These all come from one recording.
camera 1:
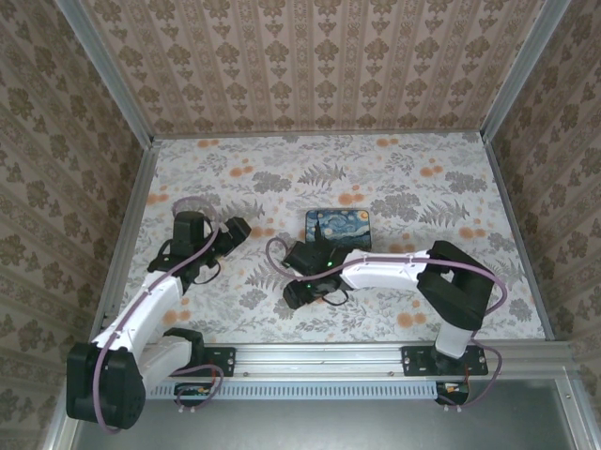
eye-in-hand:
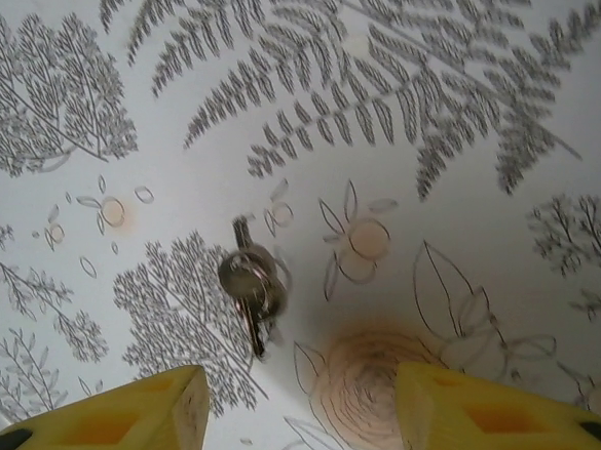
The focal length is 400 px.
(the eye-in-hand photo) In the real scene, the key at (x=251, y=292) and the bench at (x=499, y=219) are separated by 7 cm, point to point.
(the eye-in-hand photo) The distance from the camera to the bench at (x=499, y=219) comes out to 9 cm.
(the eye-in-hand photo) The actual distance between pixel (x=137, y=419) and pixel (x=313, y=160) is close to 7 cm.
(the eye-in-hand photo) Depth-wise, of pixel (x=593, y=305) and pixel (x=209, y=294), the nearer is pixel (x=593, y=305).
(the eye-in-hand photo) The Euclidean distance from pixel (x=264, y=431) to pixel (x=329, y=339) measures 4 cm.
